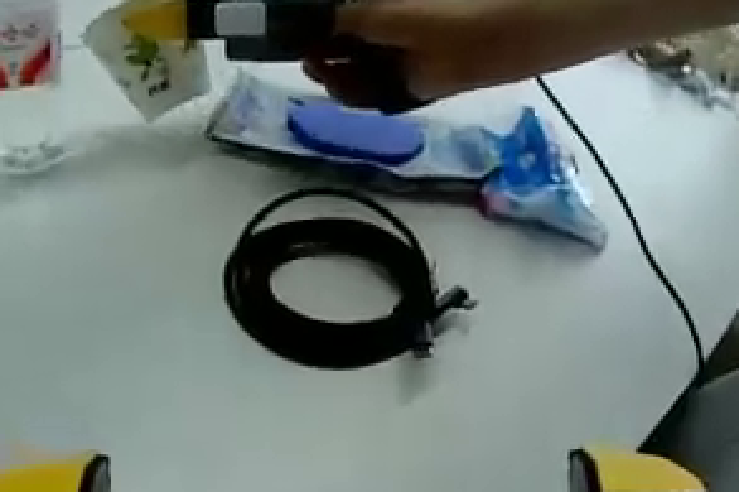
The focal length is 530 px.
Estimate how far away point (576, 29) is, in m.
0.25
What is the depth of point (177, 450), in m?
0.20
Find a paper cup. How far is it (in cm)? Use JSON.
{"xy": [157, 76], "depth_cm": 33.0}
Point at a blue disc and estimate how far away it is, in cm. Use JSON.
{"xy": [336, 129], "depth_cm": 40.5}
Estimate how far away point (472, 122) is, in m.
0.50
